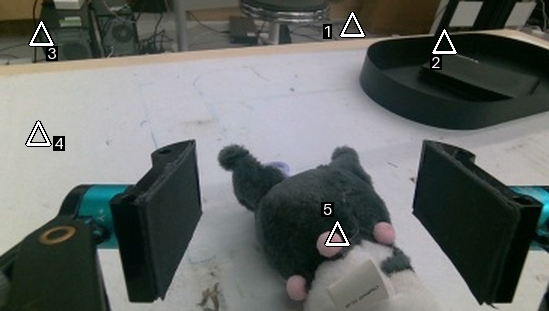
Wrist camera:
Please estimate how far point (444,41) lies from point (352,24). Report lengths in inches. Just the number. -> 93.3
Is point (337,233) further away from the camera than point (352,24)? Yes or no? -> No
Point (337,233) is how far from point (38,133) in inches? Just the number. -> 9.4
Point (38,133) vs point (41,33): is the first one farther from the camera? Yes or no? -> No
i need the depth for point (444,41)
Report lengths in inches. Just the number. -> 17.3
